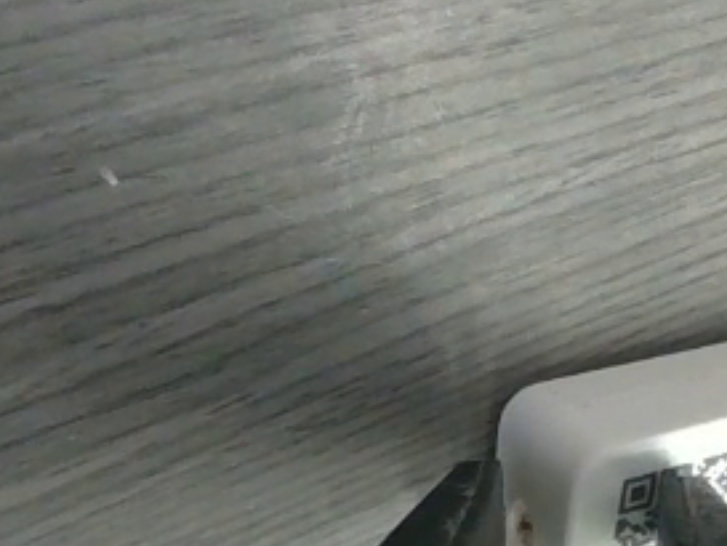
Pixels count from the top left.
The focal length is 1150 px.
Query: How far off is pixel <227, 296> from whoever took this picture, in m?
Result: Depth: 0.133m.
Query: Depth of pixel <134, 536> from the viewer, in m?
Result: I'd say 0.140m.
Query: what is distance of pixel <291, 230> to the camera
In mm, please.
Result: Pixel <291, 230> sits about 133mm away.
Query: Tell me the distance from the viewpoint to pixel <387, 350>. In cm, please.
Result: About 14.5cm from the camera.
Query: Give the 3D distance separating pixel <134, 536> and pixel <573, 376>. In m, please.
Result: Roughly 0.059m.
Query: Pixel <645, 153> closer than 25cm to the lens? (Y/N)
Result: Y
